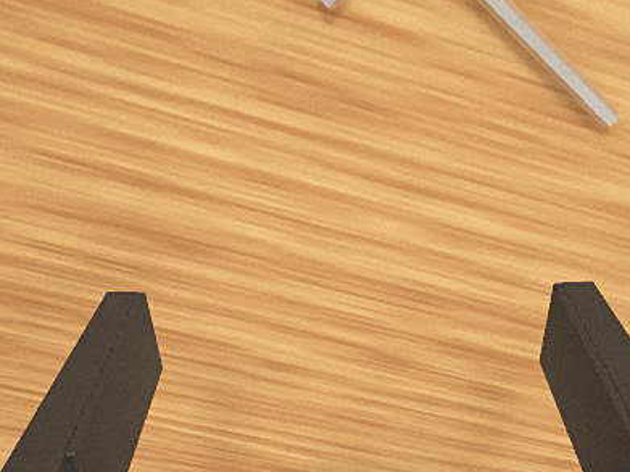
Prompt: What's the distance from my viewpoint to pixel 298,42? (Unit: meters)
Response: 0.162 meters.

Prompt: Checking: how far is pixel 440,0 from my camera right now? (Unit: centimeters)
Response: 15.5 centimeters.

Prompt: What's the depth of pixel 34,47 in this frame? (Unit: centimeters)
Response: 16.5 centimeters.

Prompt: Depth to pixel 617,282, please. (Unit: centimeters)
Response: 20.0 centimeters.

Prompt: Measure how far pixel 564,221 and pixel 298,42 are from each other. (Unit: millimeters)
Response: 96 millimeters.

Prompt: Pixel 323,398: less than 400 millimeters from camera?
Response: Yes.

